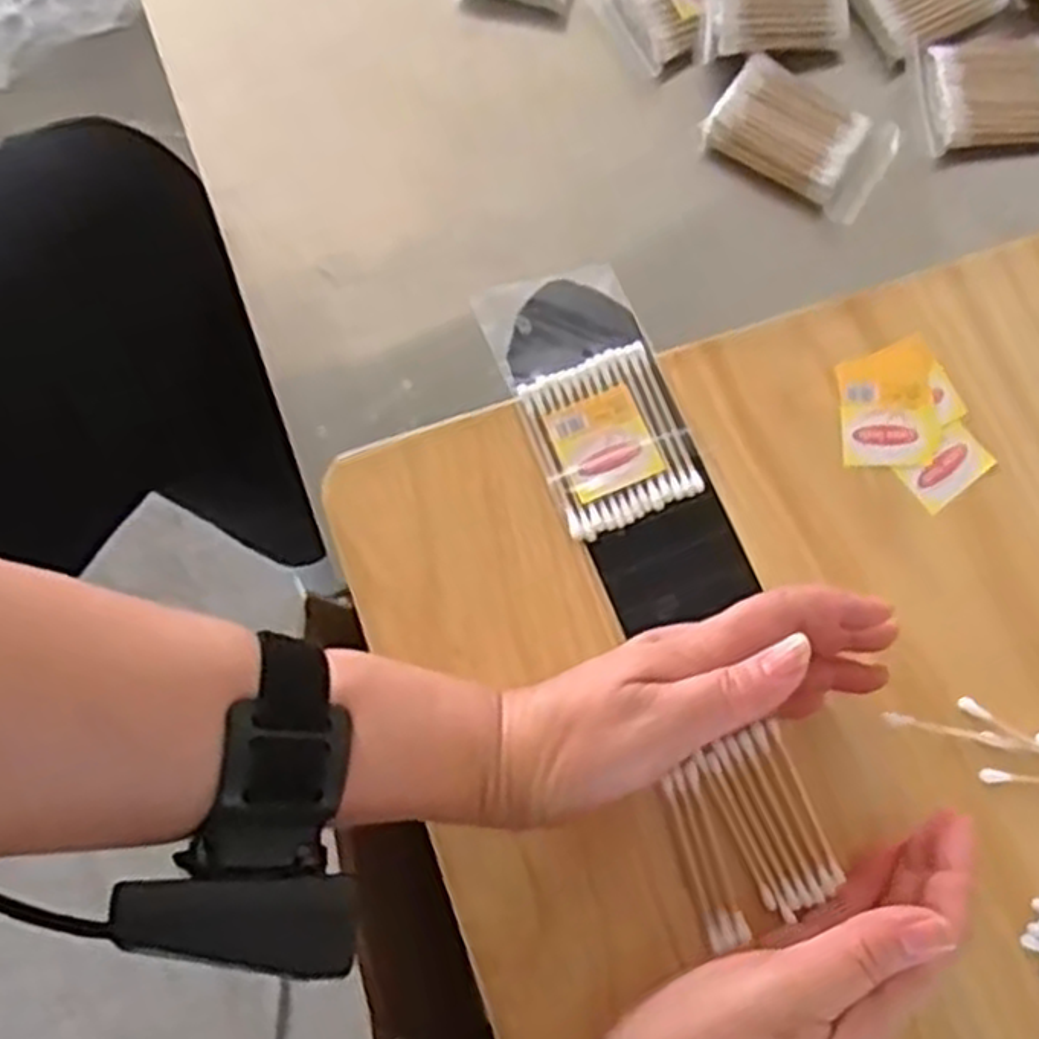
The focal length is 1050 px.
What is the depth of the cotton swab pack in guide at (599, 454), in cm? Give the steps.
Edge pixels: (577, 366), (643, 519)
True span ≈ 7.2 cm
Span in pixels = √((643 − 577)² + (519 − 366)²) = 167 px
Distance = focal length × true span ÷ span in pixels = 1050 × 7.2 ÷ 167 = 45.3 cm
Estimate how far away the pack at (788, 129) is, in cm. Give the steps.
Edge pixels: (722, 95), (880, 182)
True span ≈ 9.3 cm
Span in pixels = √((880 − 722)² + (182 − 95)²) = 180 px
Distance = focal length × true span ÷ span in pixels = 1050 × 9.3 ÷ 180 = 54.2 cm
